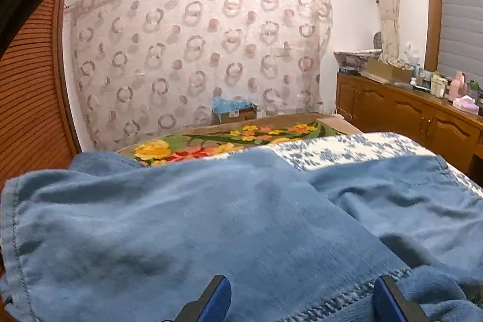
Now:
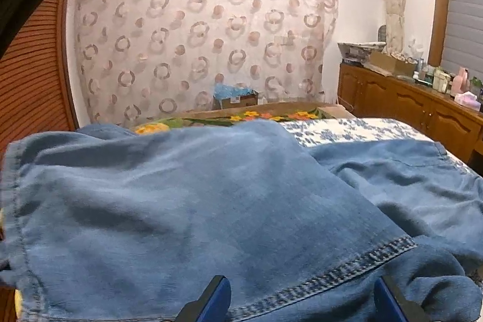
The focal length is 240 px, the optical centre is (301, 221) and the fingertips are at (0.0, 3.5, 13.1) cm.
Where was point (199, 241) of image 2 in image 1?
[197, 277]
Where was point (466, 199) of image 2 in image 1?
[468, 217]
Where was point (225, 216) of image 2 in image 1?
[223, 252]
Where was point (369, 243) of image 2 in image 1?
[368, 272]
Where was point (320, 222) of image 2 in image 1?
[317, 253]
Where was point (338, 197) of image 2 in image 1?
[336, 227]
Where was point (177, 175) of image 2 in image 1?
[174, 208]
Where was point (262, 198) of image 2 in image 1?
[260, 232]
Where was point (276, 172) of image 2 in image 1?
[273, 206]
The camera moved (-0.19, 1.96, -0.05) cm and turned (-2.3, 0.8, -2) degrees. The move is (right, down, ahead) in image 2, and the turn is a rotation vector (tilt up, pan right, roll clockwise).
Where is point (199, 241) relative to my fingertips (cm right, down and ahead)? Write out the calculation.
In image 1: (197, 277)
Lens distortion: too large to triangulate
Depth by eye ≈ 14.3 cm
Right of the camera ≈ -6.6 cm
Down from the camera ≈ 1.3 cm
From the fingertips = (right, down, depth) − fingertips = (-6.6, 1.3, 14.3) − (0.0, 3.5, 13.1) = (-6.6, -2.2, 1.2) cm
Would closing now pinch that exact spot? no
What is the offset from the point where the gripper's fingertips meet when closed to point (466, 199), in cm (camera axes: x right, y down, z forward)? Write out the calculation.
In image 1: (468, 217)
Lens distortion: too large to triangulate
Depth by eye ≈ 25.8 cm
Right of the camera ≈ 21.5 cm
Down from the camera ≈ -2.9 cm
From the fingertips = (right, down, depth) − fingertips = (21.5, -2.9, 25.8) − (0.0, 3.5, 13.1) = (21.5, -6.4, 12.7) cm
Would closing now pinch that exact spot? no
